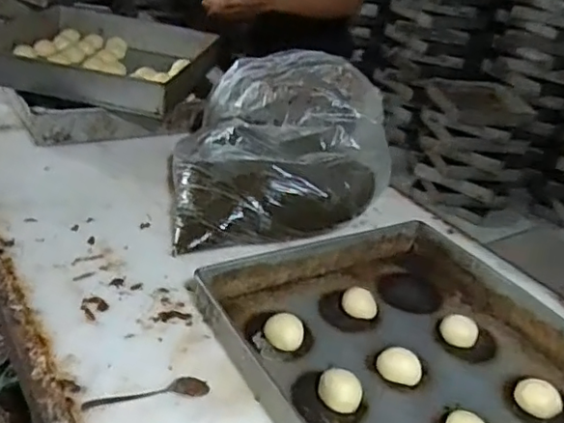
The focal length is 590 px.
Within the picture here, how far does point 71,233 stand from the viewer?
0.870 metres

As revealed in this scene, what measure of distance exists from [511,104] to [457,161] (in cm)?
36.4

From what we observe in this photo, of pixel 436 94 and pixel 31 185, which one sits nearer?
pixel 31 185

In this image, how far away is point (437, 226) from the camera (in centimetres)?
106.2

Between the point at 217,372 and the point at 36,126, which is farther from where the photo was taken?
the point at 36,126

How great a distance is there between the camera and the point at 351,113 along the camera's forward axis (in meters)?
0.929

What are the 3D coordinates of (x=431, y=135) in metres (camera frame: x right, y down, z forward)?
(0.687, -0.349, 2.722)

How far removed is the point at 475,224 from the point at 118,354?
2.434 metres

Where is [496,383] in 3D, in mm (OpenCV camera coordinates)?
(265, 212, 727)

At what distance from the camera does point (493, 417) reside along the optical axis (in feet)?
2.260

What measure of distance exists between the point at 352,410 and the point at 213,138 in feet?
1.690

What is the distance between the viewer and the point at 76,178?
0.998m

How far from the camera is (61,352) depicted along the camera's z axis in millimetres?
677

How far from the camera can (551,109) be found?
8.766 feet

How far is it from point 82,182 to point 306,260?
0.415 m

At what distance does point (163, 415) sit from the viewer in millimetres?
621

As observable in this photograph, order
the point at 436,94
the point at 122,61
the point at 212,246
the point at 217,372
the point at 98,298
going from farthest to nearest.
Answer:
1. the point at 436,94
2. the point at 122,61
3. the point at 212,246
4. the point at 98,298
5. the point at 217,372

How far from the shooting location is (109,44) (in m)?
1.345

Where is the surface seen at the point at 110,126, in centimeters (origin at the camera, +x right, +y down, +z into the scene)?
(-32.4, -16.2, 111.8)

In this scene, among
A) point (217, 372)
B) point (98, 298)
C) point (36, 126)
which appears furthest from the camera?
point (36, 126)

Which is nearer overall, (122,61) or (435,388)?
(435,388)

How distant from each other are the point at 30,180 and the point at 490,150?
2212 mm

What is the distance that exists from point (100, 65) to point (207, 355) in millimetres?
795
